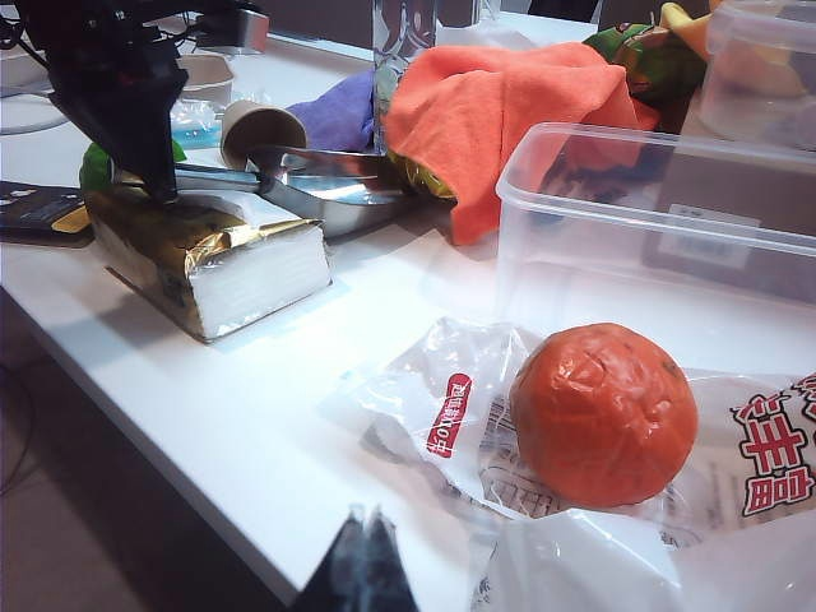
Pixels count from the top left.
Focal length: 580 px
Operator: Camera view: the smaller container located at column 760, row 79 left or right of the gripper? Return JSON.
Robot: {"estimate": "right"}
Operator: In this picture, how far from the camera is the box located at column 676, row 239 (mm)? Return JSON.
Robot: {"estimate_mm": 293}
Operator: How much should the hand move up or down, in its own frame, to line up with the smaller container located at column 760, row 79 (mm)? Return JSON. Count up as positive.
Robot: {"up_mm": 61}
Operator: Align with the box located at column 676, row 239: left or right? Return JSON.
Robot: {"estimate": "right"}
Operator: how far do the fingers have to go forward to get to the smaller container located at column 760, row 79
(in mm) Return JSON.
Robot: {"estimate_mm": 349}
